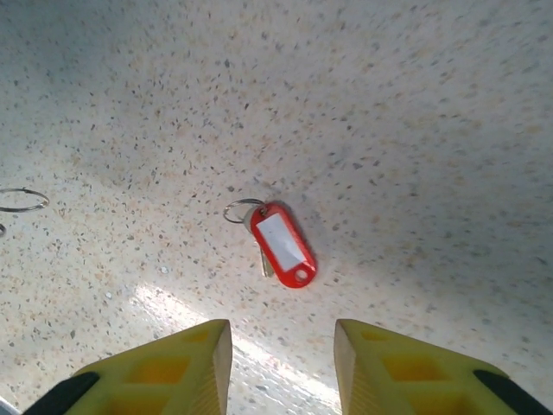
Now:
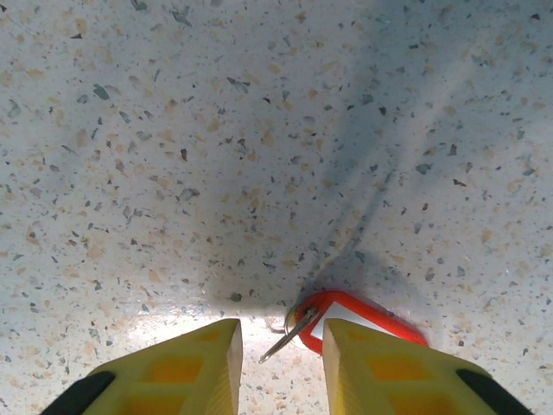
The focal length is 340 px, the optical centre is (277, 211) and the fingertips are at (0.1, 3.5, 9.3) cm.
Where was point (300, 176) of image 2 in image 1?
[294, 141]
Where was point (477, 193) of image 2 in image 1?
[380, 191]
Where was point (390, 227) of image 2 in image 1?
[326, 189]
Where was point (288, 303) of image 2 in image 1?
[254, 204]
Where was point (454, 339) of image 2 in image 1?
[333, 275]
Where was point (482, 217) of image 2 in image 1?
[378, 207]
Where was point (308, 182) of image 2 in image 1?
[296, 146]
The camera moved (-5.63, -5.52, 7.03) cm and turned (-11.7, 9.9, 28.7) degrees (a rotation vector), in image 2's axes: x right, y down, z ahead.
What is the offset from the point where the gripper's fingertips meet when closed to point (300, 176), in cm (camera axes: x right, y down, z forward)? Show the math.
In image 1: (294, 141)
Lens distortion: small
Without the rotation = (294, 141) rotated by (11.7, -9.9, -28.7) degrees = (180, 81)
Parallax in x = 180 − 300 = -120 px
Pixels from centre = 180 − 277 = -97 px
Depth = (focal length × move right − pixels from centre × move ahead) ÷ parallax = (340 × (-5.63) − (-97) × 7.03) ÷ (-120) = (-1914.2 − (-681.91)) ÷ (-120) = -1232.29 ÷ (-120) = 10.3 cm
Right of the camera = (x − centre x) × depth ÷ focal length = (300 − 277) × 10.3 ÷ 340 = 0.7 cm
Down from the camera = (y − centre y) × depth ÷ focal length = (176 − 211) × 10.3 ÷ 340 = -1.1 cm
From the fingertips = (right, down, depth) − fingertips = (0.7, -1.1, 10.3) − (0.1, 3.5, 9.3) = (0.6, -4.6, 1.0) cm
If I closed now, would that point be between the fingertips? no
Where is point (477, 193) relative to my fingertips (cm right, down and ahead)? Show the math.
In image 1: (380, 191)
Lens distortion: small
Without the rotation = (380, 191) rotated by (11.7, -9.9, -28.7) degrees = (284, 90)
Parallax in x = 284 − 477 = -193 px
Pixels from centre = 284 − 277 = 7 px
Depth = (focal length × move right − pixels from centre × move ahead) ÷ parallax = (340 × (-5.63) − 7 × 7.03) ÷ (-193) = (-1914.2 − 49.21) ÷ (-193) = -1963.41 ÷ (-193) = 10.2 cm
Right of the camera = (x − centre x) × depth ÷ focal length = (477 − 277) × 10.2 ÷ 340 = 6.0 cm
Down from the camera = (y − centre y) × depth ÷ focal length = (193 − 211) × 10.2 ÷ 340 = -0.5 cm
From the fingertips = (right, down, depth) − fingertips = (6.0, -0.5, 10.2) − (0.1, 3.5, 9.3) = (5.9, -4.0, 0.9) cm
If I closed now, would that point be between the fingertips? no
